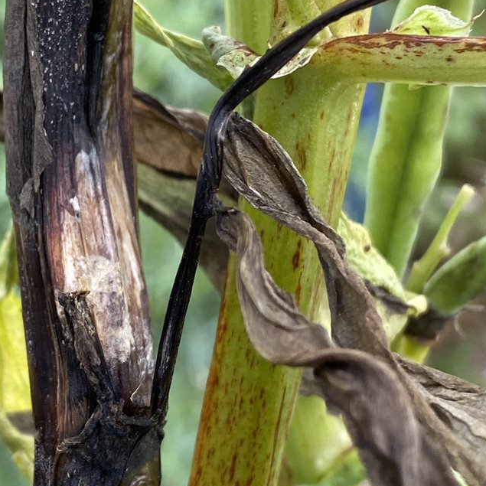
Which one's further back, the green seed pod seen at 417,106 or the diseased plant stem seen at 82,196? Tell me briefly.
The green seed pod is further.
How far does the withered leaf seen at 302,217 lie from the point of view of this shot? A rough figure will do. Tell me briefly.
It's roughly 14 centimeters from the lens.
